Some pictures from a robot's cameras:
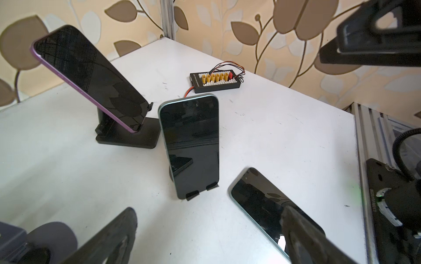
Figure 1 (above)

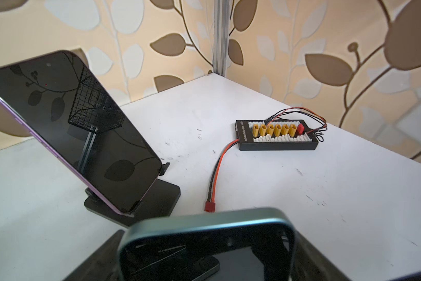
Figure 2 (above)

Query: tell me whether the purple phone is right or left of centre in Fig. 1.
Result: left
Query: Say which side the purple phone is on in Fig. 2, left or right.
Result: left
